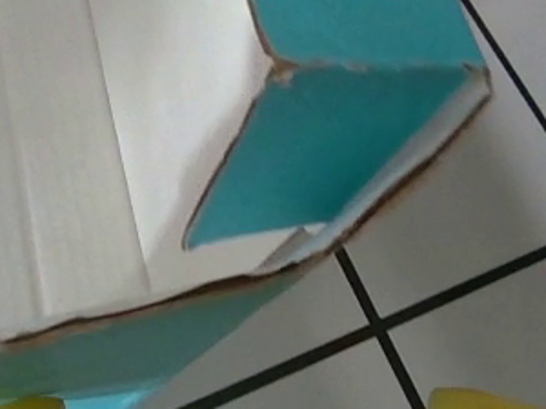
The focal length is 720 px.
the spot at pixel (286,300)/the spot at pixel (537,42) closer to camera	The spot at pixel (286,300).
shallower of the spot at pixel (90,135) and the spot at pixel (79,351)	The spot at pixel (79,351).
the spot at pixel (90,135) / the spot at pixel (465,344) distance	12.5 centimeters.
